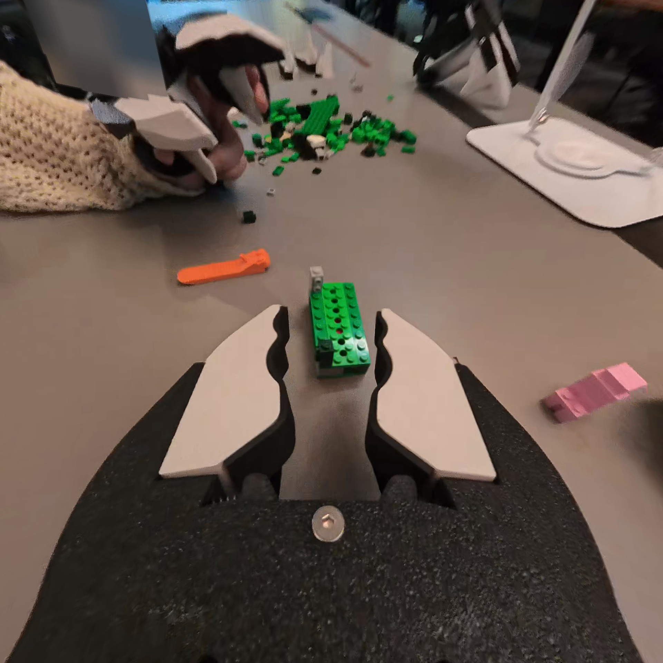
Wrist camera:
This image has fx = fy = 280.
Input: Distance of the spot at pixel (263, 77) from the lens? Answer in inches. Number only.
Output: 7.9
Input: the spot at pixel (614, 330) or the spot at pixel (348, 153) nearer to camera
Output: spot at pixel (614, 330)
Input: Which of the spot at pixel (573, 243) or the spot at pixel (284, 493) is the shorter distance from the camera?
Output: spot at pixel (284, 493)
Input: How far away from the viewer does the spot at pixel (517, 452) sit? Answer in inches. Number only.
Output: 2.6
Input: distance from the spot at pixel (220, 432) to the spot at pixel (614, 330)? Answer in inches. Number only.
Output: 10.6
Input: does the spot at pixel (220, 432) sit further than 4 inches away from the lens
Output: no
